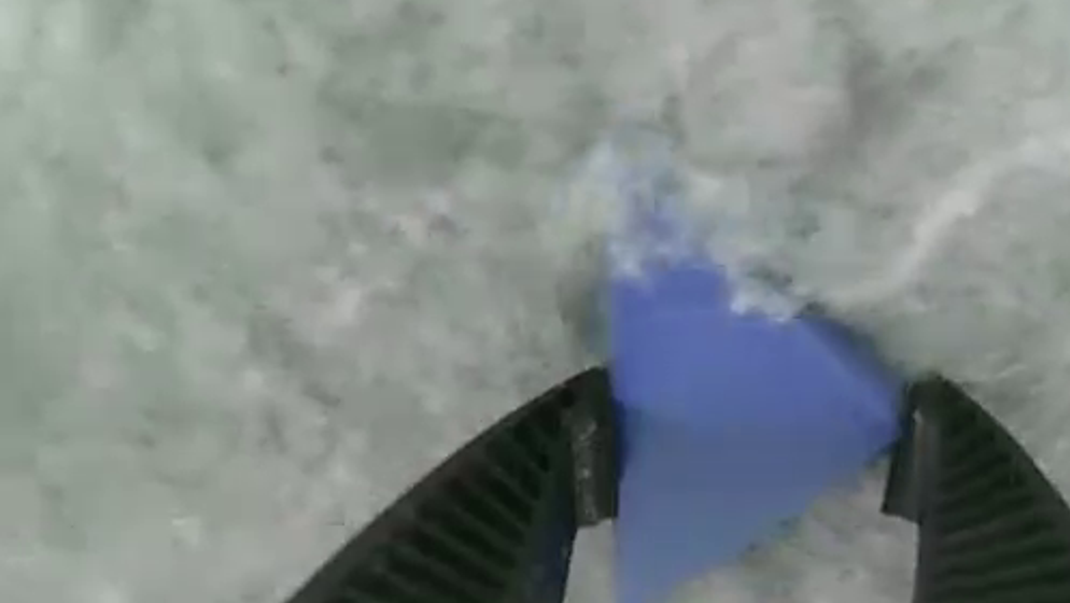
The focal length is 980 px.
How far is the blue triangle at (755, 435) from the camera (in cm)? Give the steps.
True size: about 3.2 cm
Edges: (623, 439), (897, 432)
Size in pixels = sqrt((897 - 623)^2 + (439 - 432)^2) = 274 px
Depth = focal length * true size / size in pixels = 980 * 3.2 / 274 = 11.4 cm
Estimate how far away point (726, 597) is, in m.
0.134
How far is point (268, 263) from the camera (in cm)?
11.5
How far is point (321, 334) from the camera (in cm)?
11.9
